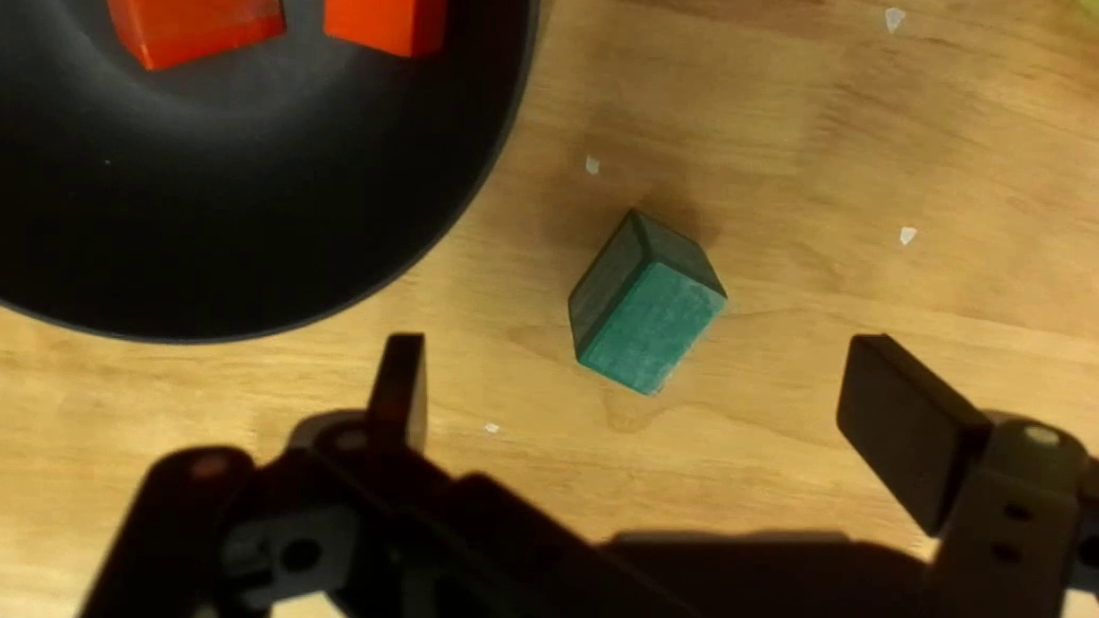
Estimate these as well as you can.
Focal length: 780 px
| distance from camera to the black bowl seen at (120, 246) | 20.9 cm. |
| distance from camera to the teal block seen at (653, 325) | 22.2 cm. |
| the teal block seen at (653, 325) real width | 4.1 cm. |
